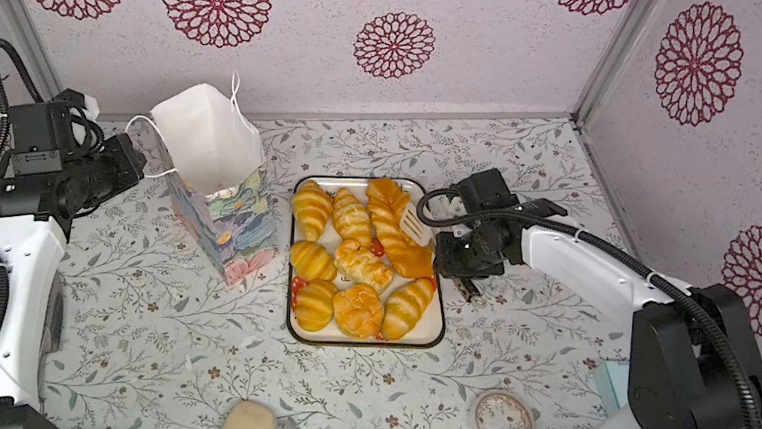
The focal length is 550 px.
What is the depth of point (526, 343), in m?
0.91
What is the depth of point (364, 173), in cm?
114.3
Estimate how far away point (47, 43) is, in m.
1.12
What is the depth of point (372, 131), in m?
1.22
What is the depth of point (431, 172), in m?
1.15
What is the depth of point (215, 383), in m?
0.87
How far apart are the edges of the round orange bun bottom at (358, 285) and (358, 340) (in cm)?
8.8
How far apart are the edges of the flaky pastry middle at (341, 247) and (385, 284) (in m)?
0.10
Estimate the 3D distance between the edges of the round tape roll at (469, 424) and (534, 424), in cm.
10.1
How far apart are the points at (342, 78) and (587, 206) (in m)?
0.57
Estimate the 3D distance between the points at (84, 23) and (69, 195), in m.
0.64
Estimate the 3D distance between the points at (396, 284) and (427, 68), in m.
0.50
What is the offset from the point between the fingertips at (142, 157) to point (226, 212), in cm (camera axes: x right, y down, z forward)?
12.0, 8.2, 1.5
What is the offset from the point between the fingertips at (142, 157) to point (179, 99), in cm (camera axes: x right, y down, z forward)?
3.0, -9.8, 10.7
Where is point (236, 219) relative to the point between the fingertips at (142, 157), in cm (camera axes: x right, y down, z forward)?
13.1, 9.5, 5.3
